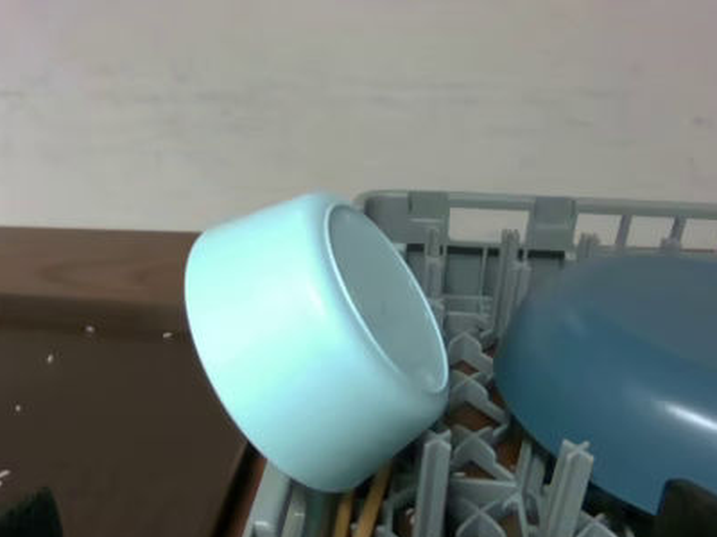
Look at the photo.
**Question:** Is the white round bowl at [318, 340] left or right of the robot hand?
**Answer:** left

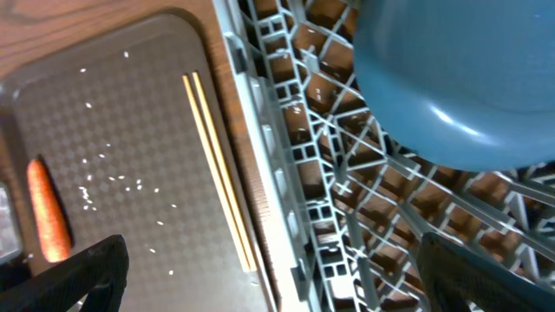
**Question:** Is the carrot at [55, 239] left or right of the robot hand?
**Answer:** left

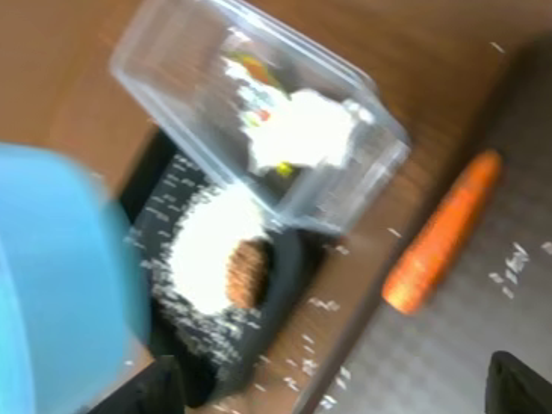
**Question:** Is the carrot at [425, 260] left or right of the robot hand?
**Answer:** right

